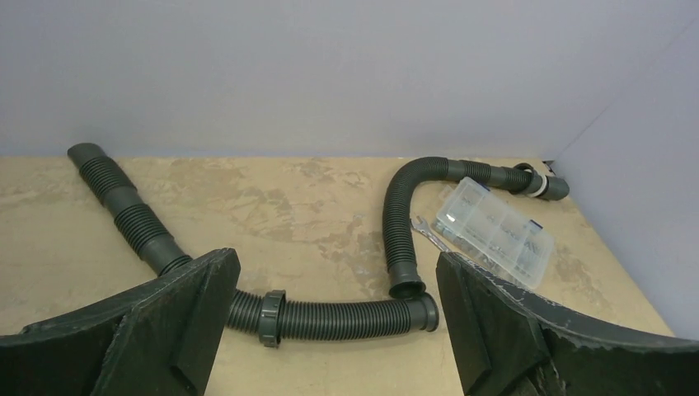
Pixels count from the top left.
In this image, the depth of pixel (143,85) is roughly 47 cm.
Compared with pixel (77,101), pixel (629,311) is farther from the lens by 19 cm.
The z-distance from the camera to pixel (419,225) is 63 cm.
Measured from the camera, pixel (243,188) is 57 cm away.
